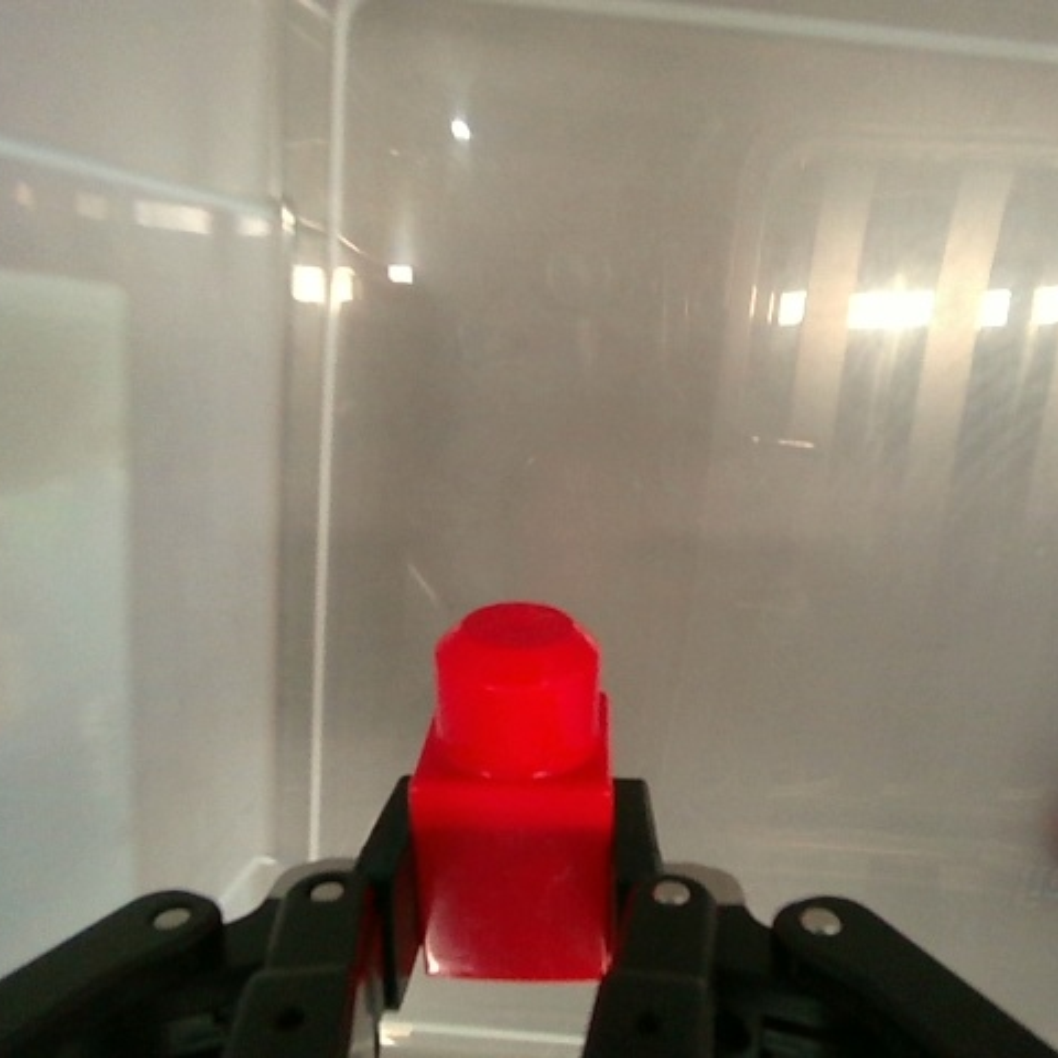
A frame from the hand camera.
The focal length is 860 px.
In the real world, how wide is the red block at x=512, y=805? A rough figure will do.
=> Roughly 3 cm.
